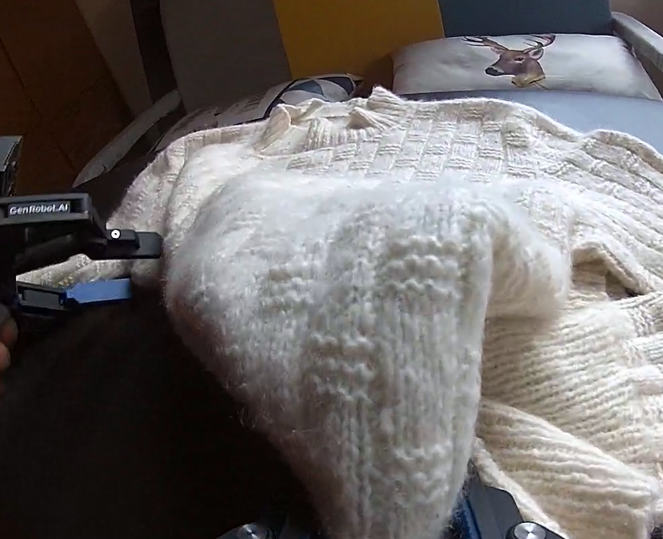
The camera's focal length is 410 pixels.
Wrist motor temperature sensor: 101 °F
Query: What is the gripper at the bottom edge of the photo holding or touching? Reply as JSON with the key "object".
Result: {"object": "cream knit sweater"}
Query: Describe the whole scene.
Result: A cream chunky-knit sweater is spread out on a dark surface, with part of it bunched up close to the camera. A black gripper reaches in from the left, and parts of another show at the bottom edge. Behind the sweater is a sofa with grey, yellow and blue back sections and patterned cushions.
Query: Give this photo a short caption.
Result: Cream knit sweater being handled by grippers
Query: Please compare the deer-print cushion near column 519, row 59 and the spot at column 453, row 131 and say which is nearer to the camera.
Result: the spot at column 453, row 131
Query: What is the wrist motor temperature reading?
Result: 101 °F
